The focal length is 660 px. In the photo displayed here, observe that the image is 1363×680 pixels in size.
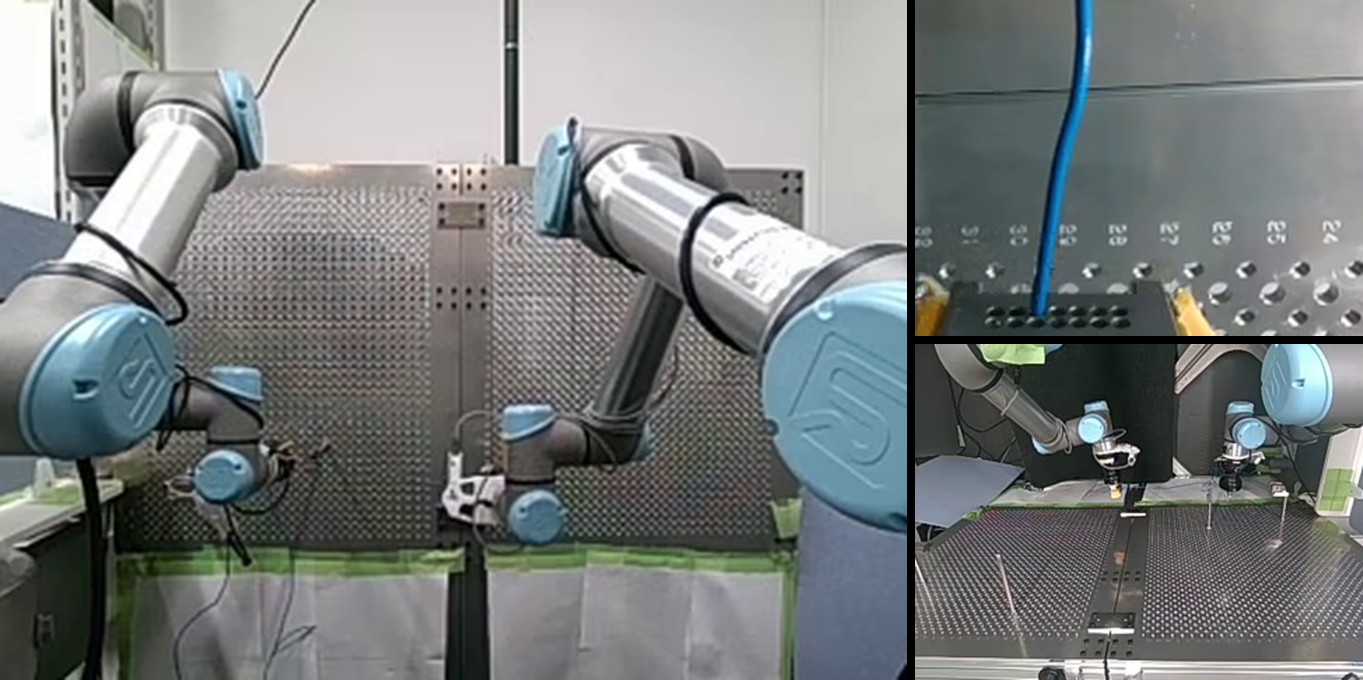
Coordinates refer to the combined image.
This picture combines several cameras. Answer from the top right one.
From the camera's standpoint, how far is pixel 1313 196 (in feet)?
0.86

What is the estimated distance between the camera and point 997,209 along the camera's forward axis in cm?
25.8

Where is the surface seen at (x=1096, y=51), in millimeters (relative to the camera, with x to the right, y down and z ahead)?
(-16, -43, 249)

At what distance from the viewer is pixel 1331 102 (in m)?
0.26

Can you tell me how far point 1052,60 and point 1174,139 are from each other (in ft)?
0.18

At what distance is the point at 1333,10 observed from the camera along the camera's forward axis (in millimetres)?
249

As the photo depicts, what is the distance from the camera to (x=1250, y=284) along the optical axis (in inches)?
10.49

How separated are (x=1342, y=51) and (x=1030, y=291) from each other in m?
0.15

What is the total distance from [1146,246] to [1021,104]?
7.4cm

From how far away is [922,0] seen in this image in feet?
0.80

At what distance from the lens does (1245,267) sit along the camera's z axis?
10.63 inches

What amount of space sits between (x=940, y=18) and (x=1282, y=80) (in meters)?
0.13

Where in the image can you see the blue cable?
(1072, 108)

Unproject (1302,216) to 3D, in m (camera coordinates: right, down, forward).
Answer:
(0.061, 0.019, 0.262)

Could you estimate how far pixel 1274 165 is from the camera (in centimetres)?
25.9
